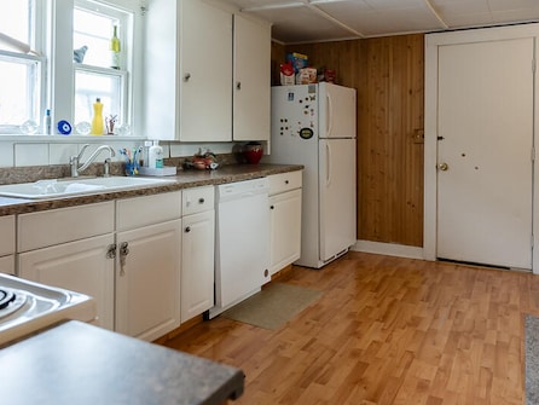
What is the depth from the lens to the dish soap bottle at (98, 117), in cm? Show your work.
Edges: (97, 98), (97, 135)
Actual size across the view ≈ 23.4 cm
Size in the image = 135 - 98 = 37 px
Focal length ≈ 480 px
Depth = focal length * actual size / size in the image = 480 * 23.4 / 37 = 303.6 cm
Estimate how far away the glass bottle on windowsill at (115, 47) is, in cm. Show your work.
Edges: (115, 25), (115, 69)
Actual size across the view ≈ 29.5 cm
Size in the image = 69 - 25 = 44 px
Depth = focal length * actual size / size in the image = 480 * 29.5 / 44 = 321.8 cm
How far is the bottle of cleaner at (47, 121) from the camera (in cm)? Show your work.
Edges: (48, 107), (48, 135)
Actual size across the view ≈ 15.4 cm
Size in the image = 135 - 107 = 28 px
Depth = focal length * actual size / size in the image = 480 * 15.4 / 28 = 264.0 cm
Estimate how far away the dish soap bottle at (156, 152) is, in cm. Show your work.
Edges: (154, 140), (155, 168)
Actual size across the view ≈ 19.1 cm
Size in the image = sqrt((155 - 154)^2 + (168 - 140)^2) = 28 px
Depth = focal length * actual size / size in the image = 480 * 19.1 / 28 = 327.4 cm
